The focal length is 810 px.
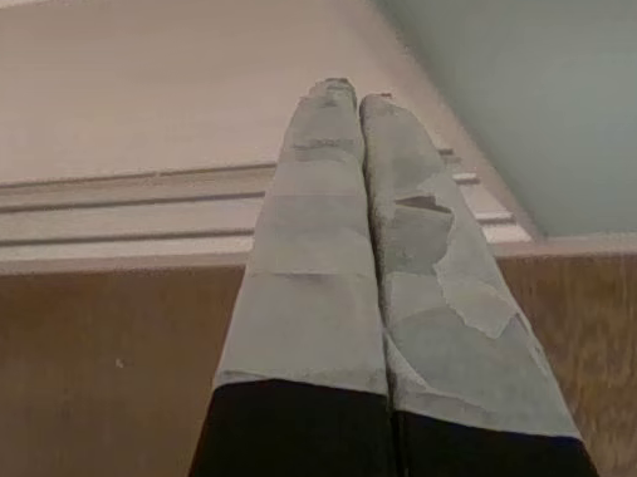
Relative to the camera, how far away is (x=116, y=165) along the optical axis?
0.96m

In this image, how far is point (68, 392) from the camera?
1.03m

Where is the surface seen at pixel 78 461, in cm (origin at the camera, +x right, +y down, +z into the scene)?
(-29.8, 27.4, 101.7)

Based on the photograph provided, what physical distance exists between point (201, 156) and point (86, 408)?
35.5 cm

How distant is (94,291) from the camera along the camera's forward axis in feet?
3.41

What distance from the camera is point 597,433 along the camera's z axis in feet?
2.81

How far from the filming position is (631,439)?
84.5 centimetres

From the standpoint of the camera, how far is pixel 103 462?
100.7 centimetres

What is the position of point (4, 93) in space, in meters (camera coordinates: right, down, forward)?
(-0.411, -0.189, 1.026)

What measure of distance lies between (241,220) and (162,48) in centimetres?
24.0

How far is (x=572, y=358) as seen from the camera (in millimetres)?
866

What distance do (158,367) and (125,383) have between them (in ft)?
0.17

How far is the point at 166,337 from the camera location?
1.00 meters

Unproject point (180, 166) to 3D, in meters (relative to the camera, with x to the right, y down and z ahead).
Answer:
(-0.163, -0.085, 0.940)

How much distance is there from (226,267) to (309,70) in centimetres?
26.2

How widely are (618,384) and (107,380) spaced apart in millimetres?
592

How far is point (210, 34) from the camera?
94.6 cm
